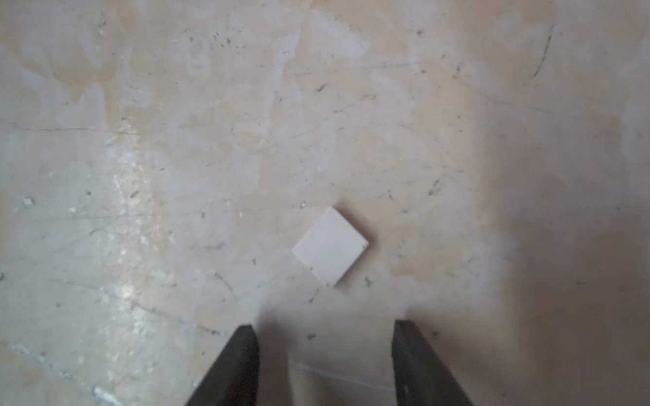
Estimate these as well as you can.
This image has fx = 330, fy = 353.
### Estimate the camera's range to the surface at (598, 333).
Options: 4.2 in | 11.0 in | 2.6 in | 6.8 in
4.2 in

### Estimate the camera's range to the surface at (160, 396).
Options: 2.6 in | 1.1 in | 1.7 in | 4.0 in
4.0 in

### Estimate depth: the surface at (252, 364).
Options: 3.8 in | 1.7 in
3.8 in

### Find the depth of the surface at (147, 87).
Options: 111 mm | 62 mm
111 mm

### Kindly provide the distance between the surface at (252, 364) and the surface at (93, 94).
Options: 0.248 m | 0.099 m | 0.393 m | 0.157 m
0.099 m

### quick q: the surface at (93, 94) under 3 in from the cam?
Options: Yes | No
No

